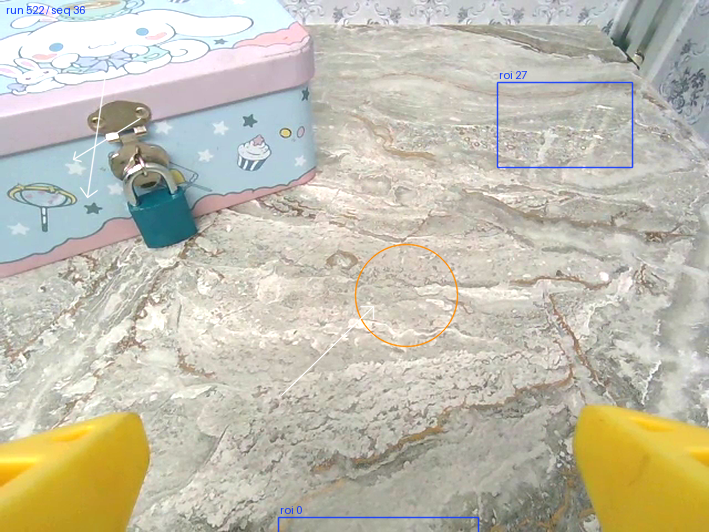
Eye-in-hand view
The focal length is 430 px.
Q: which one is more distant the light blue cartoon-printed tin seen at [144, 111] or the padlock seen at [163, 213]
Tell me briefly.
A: Probably the padlock.
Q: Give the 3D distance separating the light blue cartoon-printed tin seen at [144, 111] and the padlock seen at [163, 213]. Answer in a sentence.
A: I'd say 4.6cm.
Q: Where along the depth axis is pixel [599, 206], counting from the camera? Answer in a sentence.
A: I'd say 23.4cm.
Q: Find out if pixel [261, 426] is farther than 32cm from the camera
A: No
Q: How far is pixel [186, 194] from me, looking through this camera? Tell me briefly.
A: 20.8cm.
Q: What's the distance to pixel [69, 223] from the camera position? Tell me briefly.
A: About 19.3cm from the camera.
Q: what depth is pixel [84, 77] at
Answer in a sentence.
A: The depth is 16.5cm.
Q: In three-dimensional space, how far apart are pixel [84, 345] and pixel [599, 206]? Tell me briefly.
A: Looks like 25.9cm.
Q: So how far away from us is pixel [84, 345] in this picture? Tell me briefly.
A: Around 17.6cm.
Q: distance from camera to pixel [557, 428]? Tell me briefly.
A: About 15.8cm.
